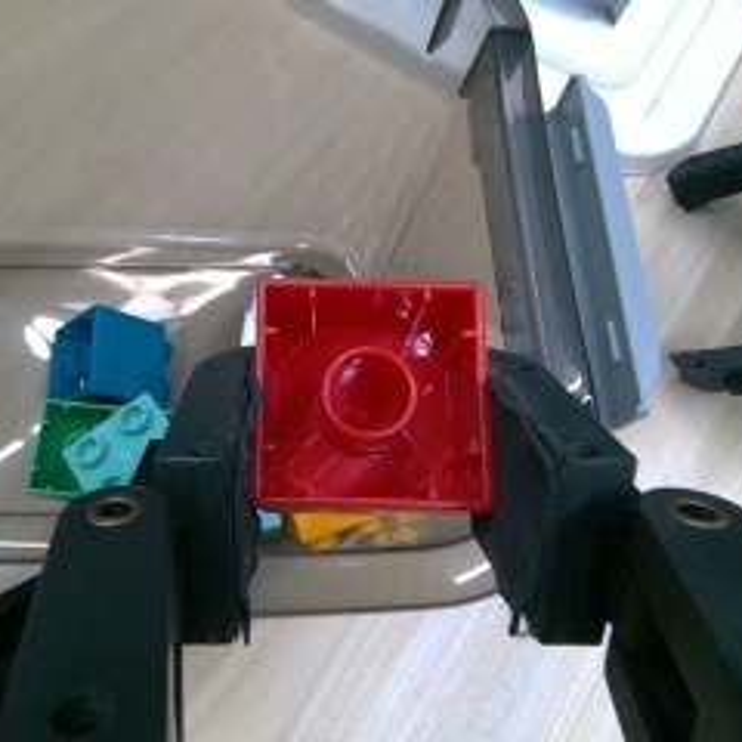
(1) From the camera's point of view, which is nearer: the blue block @ (112, 347) or the red block @ (372, 357)? Answer in a sentence.
Solution: The red block is closer to the camera.
(2) What's the blue block @ (112, 347)'s width? Tell me briefly.
Solution: Looks like 4.1 cm.
(3) how far is the blue block @ (112, 347) from the red block @ (372, 357) in real life
Answer in a sentence.
Solution: It comes to 15.3 cm.
